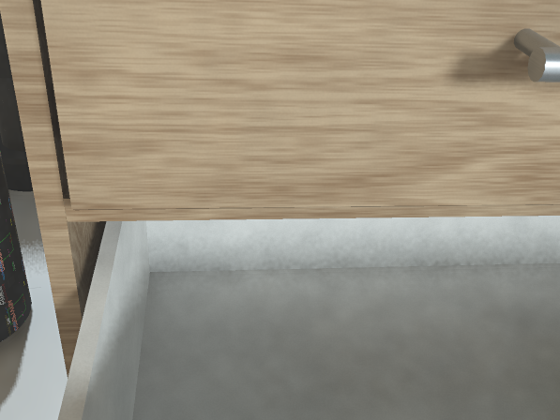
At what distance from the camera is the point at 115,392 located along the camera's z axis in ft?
0.931

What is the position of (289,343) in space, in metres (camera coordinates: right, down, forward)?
(0.006, 0.089, 0.405)

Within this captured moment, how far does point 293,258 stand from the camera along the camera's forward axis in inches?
18.53

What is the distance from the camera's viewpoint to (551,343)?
419 millimetres

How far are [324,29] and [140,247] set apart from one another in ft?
0.752

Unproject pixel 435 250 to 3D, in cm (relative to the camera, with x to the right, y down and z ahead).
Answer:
(12.3, 3.2, 48.2)

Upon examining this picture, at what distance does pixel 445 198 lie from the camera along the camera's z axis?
0.258m

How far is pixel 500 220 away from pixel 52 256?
0.342 meters

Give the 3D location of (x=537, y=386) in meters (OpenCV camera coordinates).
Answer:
(0.162, 0.111, 0.384)

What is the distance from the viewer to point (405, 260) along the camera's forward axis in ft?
1.587

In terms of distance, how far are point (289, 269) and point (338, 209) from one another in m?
0.212

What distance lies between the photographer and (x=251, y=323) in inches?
16.50

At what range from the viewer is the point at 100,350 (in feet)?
0.805

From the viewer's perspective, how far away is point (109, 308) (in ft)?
0.879

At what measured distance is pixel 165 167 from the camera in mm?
236

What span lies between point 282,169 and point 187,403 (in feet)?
0.599
